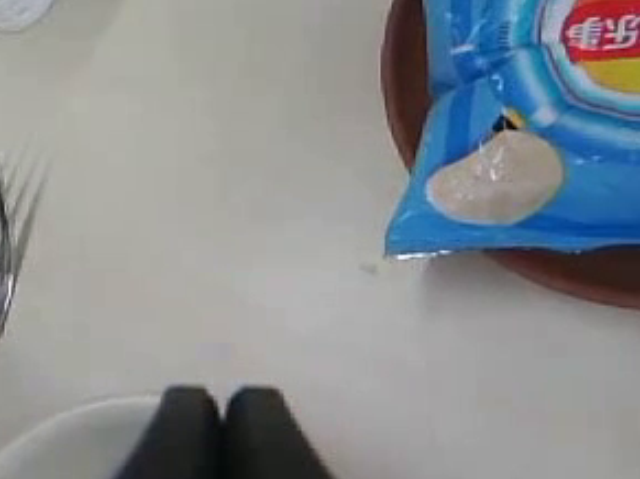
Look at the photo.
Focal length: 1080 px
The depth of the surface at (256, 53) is 14 in.
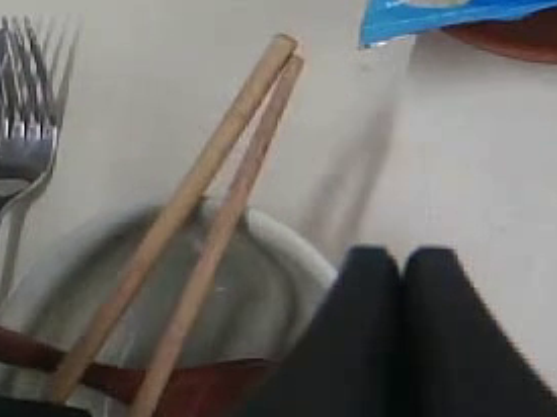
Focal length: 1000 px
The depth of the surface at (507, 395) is 3 in.
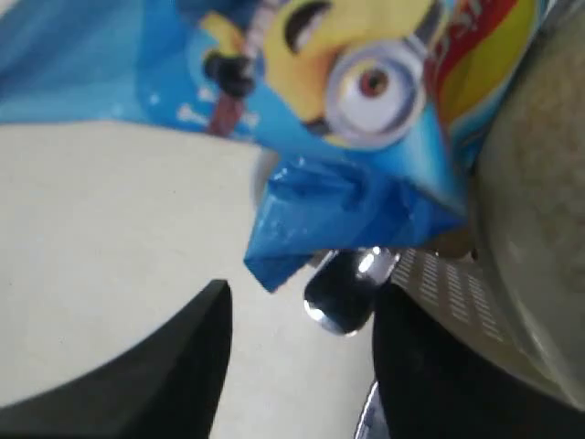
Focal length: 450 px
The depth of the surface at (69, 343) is 10 in.
